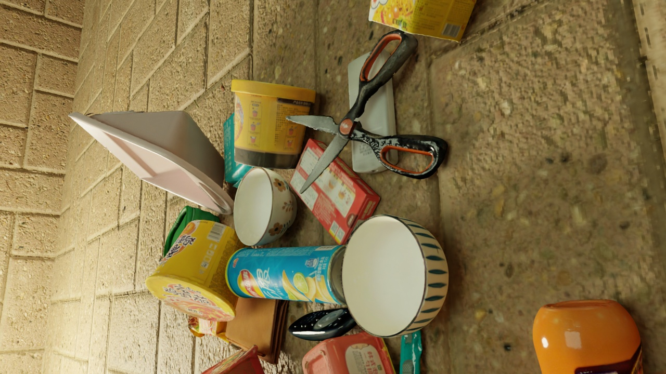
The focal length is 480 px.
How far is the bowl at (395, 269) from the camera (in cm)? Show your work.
Edge pixels: (386, 214), (386, 338)
Real span ≈ 12.3 cm
Apparent span = 338 - 214 = 124 px
Depth = focal length · real span / apparent span = 480 · 12.3 / 124 = 47.6 cm
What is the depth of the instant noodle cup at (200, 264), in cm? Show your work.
Edge pixels: (194, 220), (194, 317)
Real span ≈ 14.6 cm
Apparent span = 317 - 220 = 97 px
Depth = focal length · real span / apparent span = 480 · 14.6 / 97 = 72.2 cm
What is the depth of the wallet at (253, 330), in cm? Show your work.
Edge pixels: (271, 299), (271, 363)
Real span ≈ 9.6 cm
Apparent span = 363 - 299 = 64 px
Depth = focal length · real span / apparent span = 480 · 9.6 / 64 = 72.0 cm
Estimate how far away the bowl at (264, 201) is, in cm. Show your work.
Edge pixels: (261, 167), (261, 245)
Real span ≈ 11.4 cm
Apparent span = 245 - 167 = 78 px
Depth = focal length · real span / apparent span = 480 · 11.4 / 78 = 70.2 cm
